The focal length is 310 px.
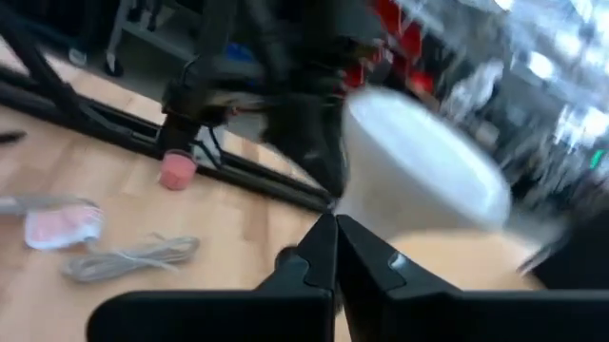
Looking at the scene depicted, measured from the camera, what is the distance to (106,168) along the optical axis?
1.413 ft

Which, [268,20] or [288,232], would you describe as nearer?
[268,20]

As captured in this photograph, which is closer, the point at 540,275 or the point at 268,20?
the point at 268,20

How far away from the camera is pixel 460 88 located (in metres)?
2.993

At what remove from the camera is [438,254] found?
78.8 cm

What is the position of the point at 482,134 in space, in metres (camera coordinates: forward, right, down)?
(3.211, 1.855, -0.392)

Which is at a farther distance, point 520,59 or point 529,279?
point 520,59

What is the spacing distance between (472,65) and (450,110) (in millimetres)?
1351

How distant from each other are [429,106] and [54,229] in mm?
3766

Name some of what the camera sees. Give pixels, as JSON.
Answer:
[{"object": "dome", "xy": [418, 176]}]

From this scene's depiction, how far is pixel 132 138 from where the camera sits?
18.84 inches

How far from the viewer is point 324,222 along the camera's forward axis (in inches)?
3.82

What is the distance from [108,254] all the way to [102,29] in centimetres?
220.6

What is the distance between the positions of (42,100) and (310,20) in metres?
0.433

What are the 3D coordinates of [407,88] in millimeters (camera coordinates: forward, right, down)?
(3716, 1227, -1006)

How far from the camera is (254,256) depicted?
45.8 centimetres

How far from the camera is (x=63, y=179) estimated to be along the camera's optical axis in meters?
0.383

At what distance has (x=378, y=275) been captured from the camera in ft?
0.211
